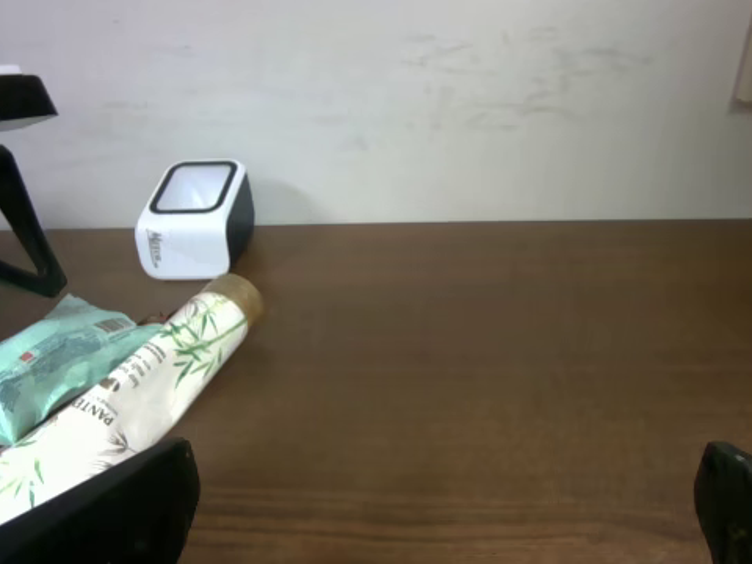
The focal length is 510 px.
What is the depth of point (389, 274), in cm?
51.6
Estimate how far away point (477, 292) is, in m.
0.485
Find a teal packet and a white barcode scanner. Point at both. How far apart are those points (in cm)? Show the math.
Teal packet: at (46, 365), depth ≈ 30.0 cm
White barcode scanner: at (195, 221), depth ≈ 49.1 cm
Gap across the image ≈ 10.8 cm
Depth gap = 49.1 - 30.0 = 19.1 cm
Total distance = sqrt(gap across the image^2 + depth gap^2) = sqrt(10.8^2 + 19.1^2) = 21.9 cm
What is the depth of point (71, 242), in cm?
60.0
